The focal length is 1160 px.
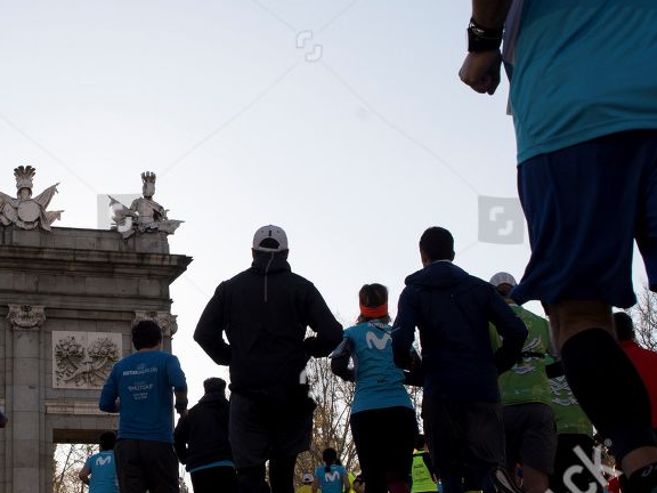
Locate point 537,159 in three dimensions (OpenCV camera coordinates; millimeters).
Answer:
(567, -244, 3373)

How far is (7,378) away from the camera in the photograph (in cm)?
3128

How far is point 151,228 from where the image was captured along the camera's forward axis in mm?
34481

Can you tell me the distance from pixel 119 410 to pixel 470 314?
4.17 m

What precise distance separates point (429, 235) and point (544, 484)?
7.05 feet

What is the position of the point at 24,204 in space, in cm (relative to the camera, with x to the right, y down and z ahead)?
(-897, -122, 3354)

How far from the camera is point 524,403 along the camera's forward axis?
901 cm

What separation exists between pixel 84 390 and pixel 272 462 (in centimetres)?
2498

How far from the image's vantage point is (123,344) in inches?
1293

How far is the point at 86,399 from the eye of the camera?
31750 mm

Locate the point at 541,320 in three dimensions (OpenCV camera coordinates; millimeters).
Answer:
(1589, 559, 9358)

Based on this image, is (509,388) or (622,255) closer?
(622,255)

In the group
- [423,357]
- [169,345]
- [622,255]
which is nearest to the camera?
[622,255]

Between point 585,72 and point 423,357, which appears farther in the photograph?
point 423,357

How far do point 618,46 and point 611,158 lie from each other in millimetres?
343

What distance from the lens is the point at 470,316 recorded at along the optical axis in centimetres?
773

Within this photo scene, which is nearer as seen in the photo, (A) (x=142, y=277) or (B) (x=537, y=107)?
(B) (x=537, y=107)

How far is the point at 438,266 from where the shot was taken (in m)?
7.93

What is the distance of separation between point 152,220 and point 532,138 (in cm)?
3189

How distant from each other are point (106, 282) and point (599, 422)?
101ft

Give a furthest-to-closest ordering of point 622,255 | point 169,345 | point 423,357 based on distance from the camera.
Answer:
1. point 169,345
2. point 423,357
3. point 622,255

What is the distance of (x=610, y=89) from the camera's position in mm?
3274

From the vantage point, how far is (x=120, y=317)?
109 ft
